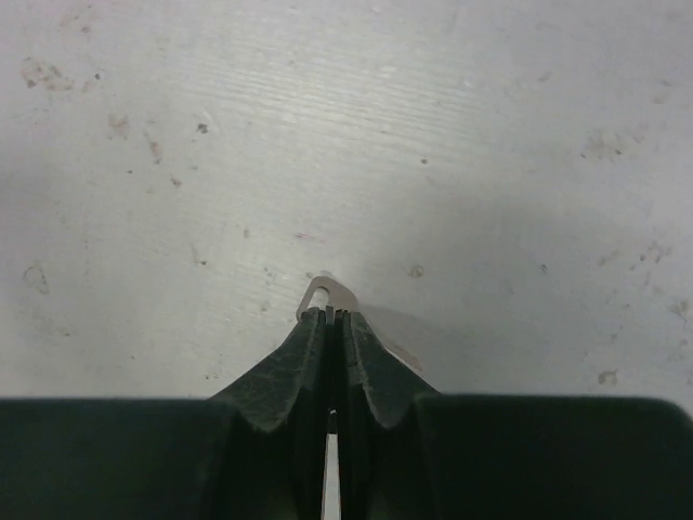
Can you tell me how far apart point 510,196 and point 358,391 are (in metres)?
0.107

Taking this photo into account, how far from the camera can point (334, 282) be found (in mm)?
175

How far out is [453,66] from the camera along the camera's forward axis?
0.158 m

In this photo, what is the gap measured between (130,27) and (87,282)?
0.099 metres

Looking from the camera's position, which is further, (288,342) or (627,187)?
(627,187)

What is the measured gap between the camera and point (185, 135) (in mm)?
174

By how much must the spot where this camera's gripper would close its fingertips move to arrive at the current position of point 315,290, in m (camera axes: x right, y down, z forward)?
(-0.007, -0.006, 0.028)

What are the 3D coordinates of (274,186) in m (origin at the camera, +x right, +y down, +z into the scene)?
(-0.026, -0.027, 0.173)

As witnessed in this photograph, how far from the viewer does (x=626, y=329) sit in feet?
0.541

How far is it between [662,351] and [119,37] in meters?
0.226

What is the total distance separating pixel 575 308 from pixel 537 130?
6.3 cm

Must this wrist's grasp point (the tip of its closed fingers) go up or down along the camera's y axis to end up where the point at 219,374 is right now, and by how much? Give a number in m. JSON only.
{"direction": "down", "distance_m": 0.028}

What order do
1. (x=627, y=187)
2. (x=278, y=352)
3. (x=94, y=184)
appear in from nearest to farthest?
(x=278, y=352) → (x=627, y=187) → (x=94, y=184)

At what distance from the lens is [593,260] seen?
0.533 ft

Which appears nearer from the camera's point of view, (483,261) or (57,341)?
(483,261)

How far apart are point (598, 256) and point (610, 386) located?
0.157ft

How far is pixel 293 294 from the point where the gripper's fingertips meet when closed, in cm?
3.3

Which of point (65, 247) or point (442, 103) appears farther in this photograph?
point (65, 247)

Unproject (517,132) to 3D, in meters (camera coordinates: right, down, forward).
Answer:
(0.058, -0.043, 0.159)

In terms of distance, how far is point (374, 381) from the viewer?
8.7cm

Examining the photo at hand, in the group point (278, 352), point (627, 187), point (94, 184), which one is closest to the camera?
point (278, 352)

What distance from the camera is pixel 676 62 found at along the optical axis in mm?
149

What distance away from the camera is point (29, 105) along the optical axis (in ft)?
0.589

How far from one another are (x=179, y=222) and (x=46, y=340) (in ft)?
0.265

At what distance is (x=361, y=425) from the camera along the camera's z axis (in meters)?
0.079

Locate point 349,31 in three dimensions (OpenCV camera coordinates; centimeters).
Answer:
(0.1, -7.8, 16.0)

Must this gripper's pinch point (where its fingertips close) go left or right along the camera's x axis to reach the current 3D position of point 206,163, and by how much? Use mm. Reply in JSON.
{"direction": "left", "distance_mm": 48}
